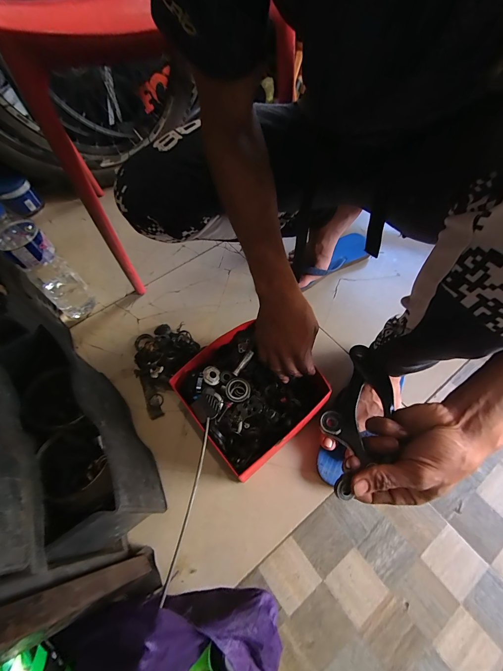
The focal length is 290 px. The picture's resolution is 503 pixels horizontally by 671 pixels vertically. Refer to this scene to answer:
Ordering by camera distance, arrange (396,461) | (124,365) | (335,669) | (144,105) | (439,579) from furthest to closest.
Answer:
(144,105) > (124,365) > (439,579) > (335,669) > (396,461)

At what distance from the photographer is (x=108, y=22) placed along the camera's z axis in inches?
19.49

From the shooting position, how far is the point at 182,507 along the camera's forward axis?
476 millimetres

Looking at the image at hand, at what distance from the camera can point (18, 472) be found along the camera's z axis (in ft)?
0.99

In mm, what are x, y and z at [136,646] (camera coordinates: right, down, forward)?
(-104, 284, 264)

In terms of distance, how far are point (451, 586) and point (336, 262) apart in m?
0.61

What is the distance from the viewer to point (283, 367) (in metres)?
0.44

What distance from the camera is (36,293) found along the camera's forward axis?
2.027 ft

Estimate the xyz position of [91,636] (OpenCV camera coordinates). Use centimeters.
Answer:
(-19.8, 37.2, 35.8)

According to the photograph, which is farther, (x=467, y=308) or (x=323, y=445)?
(x=323, y=445)

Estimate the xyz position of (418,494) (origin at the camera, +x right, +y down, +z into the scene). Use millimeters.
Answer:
(163, 156, 283)

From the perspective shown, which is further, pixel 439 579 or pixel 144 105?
pixel 144 105

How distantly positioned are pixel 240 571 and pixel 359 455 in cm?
28.0

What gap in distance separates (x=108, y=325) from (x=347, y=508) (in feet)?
1.98

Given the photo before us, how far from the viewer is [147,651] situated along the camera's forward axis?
0.870ft

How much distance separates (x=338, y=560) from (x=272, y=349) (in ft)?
1.07

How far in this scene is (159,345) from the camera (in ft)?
1.97

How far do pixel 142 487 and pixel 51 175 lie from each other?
3.283 feet

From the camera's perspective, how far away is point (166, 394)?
0.57 meters

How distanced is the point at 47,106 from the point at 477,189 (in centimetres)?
52.0

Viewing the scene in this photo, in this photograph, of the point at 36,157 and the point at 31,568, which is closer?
the point at 31,568

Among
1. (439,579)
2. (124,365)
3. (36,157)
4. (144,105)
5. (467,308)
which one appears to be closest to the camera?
(467,308)

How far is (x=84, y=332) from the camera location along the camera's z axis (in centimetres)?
67.0
